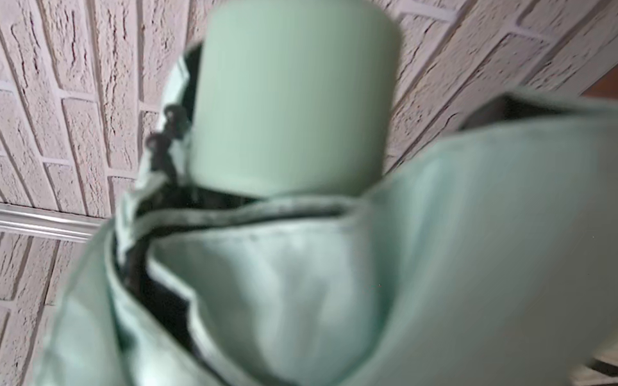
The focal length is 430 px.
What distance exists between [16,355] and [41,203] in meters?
0.233

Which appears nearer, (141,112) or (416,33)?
(416,33)

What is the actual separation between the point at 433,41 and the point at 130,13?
0.900 ft

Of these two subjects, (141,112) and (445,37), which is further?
(141,112)

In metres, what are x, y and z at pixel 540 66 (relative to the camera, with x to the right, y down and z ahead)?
(0.201, -0.105, 0.454)

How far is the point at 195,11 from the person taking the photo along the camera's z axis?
0.381 meters

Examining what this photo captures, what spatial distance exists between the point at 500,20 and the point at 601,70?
8.9 cm

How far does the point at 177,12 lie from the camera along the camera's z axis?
37.7cm

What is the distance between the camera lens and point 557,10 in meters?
0.405

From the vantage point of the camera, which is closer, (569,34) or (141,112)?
(569,34)

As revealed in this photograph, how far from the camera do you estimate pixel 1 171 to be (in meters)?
0.576

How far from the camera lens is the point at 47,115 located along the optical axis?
18.87 inches

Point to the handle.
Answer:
(288, 99)

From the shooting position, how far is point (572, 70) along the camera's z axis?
1.501ft

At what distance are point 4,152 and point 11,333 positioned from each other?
0.896ft

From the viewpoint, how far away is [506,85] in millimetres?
475

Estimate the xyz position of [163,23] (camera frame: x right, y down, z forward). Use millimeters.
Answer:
(-135, -145, 386)

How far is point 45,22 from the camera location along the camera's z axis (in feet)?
1.235
